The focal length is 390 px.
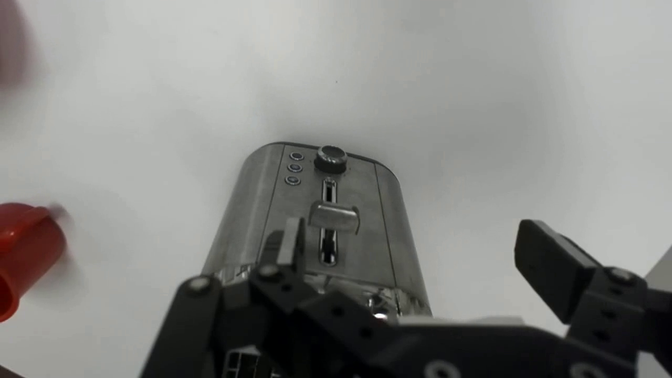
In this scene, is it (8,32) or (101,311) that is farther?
(101,311)

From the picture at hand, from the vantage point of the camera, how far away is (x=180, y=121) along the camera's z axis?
0.351 m

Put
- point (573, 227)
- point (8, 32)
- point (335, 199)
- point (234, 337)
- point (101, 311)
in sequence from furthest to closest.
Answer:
point (101, 311) → point (573, 227) → point (8, 32) → point (335, 199) → point (234, 337)

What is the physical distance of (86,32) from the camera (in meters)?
0.318

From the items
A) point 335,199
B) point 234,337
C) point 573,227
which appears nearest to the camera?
point 234,337

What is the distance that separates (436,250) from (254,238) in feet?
0.794

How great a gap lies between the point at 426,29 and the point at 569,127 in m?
0.162

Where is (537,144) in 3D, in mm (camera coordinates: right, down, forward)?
(185, -43, 358)

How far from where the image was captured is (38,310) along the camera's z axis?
0.464m

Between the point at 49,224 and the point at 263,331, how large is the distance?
0.390 m

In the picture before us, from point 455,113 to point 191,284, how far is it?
29.5 centimetres

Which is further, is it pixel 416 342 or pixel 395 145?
pixel 395 145

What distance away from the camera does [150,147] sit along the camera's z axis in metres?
0.363

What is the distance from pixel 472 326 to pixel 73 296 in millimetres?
503

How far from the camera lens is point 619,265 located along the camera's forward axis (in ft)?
1.387

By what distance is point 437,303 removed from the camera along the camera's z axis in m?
0.452

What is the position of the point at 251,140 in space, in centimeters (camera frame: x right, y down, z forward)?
(-8.1, -4.6, 35.8)

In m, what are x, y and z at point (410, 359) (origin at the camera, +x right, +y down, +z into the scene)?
(0.014, 0.033, 0.075)

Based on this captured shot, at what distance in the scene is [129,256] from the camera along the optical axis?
0.423 metres

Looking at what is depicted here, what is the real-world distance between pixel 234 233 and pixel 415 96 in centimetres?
19.8

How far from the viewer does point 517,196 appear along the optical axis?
0.384 m

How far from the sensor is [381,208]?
292mm

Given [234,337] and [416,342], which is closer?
[416,342]
